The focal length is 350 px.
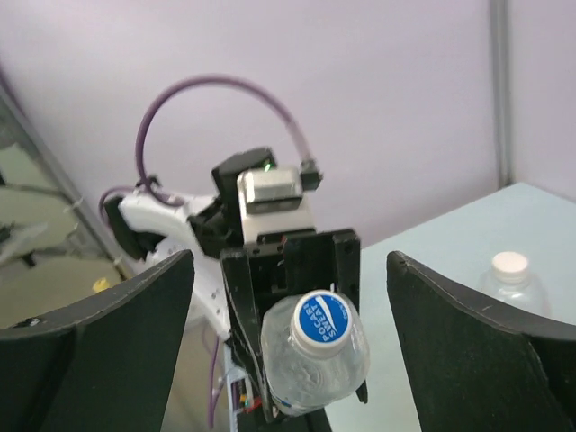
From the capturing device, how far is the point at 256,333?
0.843 ft

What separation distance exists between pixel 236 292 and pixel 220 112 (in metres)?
0.57

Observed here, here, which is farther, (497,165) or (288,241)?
(497,165)

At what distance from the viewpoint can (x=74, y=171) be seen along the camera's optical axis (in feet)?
2.42

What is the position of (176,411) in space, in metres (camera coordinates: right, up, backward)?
(-0.224, -0.376, -0.678)

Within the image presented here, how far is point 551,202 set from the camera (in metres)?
0.82

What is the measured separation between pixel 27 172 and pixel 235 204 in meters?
0.59

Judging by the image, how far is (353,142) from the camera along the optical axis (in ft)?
2.78

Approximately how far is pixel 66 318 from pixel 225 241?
0.31 metres

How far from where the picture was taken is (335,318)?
163 mm

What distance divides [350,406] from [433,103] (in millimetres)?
694

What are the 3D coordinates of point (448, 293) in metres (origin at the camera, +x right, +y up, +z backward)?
(0.043, -0.021, -0.096)

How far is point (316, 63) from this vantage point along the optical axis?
754 mm

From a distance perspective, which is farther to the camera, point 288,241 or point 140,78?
point 140,78

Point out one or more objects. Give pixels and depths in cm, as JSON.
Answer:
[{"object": "white-capped bottle", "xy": [510, 270], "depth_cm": 41.0}, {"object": "blue cap", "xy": [321, 324], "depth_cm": 16.2}]

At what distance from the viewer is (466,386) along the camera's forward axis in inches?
3.18

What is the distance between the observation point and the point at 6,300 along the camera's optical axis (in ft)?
2.65
